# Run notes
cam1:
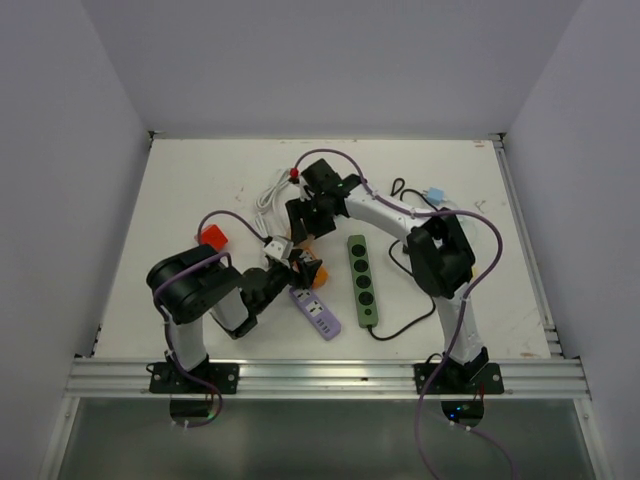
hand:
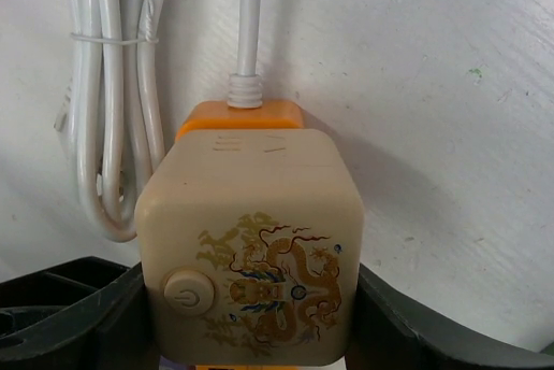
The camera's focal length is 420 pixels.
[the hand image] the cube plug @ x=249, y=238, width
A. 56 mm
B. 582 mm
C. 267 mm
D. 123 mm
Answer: A. 56 mm
